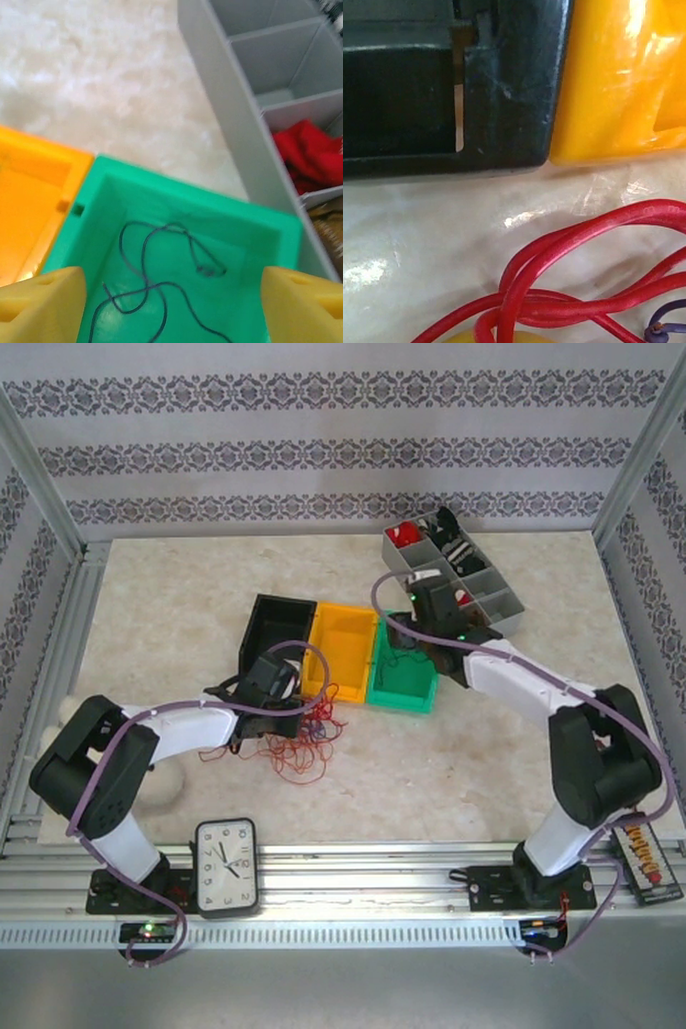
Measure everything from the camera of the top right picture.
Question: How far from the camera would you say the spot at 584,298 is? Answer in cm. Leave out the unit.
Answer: 10.5

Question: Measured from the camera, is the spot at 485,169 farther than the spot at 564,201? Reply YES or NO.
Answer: NO.

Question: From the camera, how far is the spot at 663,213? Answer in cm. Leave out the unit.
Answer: 8.5

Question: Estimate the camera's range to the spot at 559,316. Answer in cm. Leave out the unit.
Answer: 9.3

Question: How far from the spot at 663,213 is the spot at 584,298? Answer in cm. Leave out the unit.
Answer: 3.3

